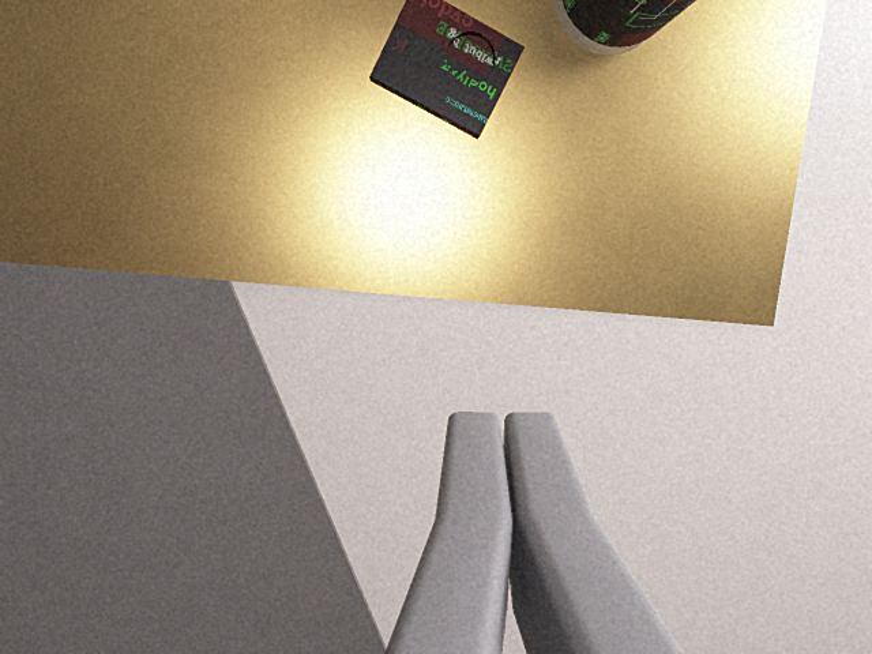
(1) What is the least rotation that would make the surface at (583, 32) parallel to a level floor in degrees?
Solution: 90
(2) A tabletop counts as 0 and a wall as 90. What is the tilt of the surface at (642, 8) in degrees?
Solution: 90
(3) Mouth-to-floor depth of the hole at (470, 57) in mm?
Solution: 6
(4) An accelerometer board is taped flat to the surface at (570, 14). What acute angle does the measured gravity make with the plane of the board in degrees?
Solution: 0
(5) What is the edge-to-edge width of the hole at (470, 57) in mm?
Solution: 29
